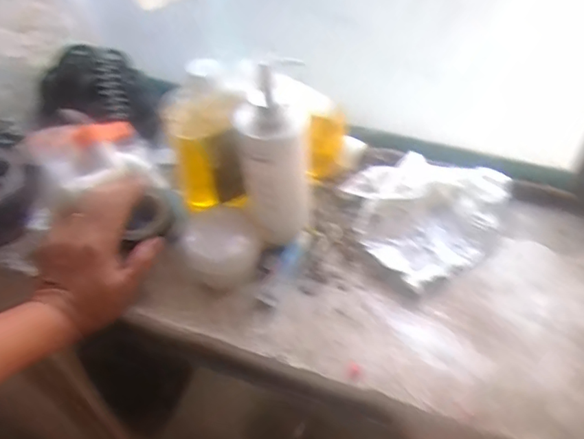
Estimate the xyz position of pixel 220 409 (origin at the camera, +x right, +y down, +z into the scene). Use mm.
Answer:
(-157, 415, 1160)

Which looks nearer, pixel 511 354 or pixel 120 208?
pixel 511 354

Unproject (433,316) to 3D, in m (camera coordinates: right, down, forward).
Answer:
(0.118, 0.081, 0.443)

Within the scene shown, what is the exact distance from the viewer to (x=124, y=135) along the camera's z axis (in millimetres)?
568

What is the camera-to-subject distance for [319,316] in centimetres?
44.9

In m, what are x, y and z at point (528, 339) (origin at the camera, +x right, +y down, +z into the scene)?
(0.192, 0.097, 0.430)

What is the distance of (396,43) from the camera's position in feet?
1.623

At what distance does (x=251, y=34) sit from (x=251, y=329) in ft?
0.959

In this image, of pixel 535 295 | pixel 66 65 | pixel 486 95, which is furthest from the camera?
pixel 66 65

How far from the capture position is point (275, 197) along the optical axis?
46.6 cm

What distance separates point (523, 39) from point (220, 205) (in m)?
0.309

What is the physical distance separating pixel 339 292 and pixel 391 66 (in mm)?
223

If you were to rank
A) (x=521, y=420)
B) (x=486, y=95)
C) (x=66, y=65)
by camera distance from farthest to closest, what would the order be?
(x=66, y=65) > (x=486, y=95) > (x=521, y=420)

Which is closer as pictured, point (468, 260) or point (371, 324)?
point (371, 324)

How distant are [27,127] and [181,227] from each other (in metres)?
0.228

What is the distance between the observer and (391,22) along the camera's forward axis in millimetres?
480

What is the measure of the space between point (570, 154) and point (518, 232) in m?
0.089

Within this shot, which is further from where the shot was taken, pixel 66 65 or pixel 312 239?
pixel 66 65

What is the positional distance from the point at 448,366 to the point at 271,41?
1.111ft

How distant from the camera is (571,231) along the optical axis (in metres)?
0.503

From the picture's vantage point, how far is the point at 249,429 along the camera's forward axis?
1.143 meters

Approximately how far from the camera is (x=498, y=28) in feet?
1.496

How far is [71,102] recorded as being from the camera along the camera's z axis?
1.873ft
